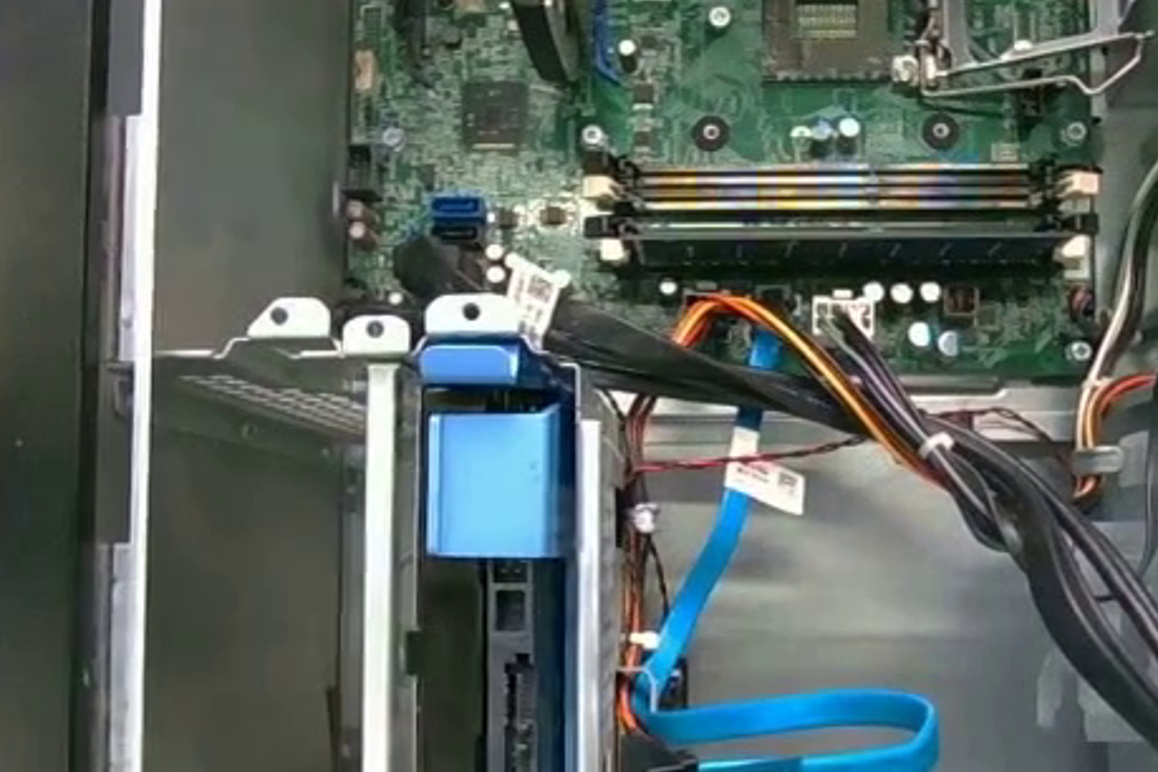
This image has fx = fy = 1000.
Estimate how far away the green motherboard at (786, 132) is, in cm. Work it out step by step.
True size ~ 24.1 cm
Edge pixels: (354, 132), (1091, 132)
Size in pixels = 1091 - 354 = 737 px
Distance from the camera = focal length * true size / size in pixels = 1000 * 24.1 / 737 = 32.7 cm
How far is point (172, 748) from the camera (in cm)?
21.3
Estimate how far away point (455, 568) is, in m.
0.19
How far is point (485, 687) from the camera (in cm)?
18.6
